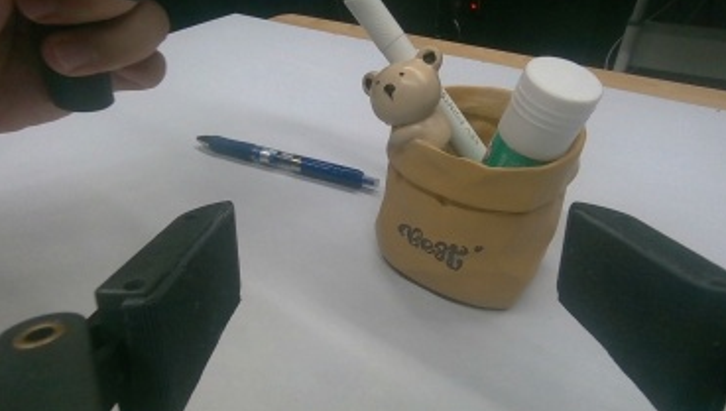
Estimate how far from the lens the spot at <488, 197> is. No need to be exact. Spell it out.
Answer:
one hundred fifty-seven millimetres
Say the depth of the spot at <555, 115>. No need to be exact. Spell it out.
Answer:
one hundred forty-four millimetres
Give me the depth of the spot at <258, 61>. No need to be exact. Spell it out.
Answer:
four hundred sixty-nine millimetres
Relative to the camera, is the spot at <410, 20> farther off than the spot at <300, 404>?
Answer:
yes
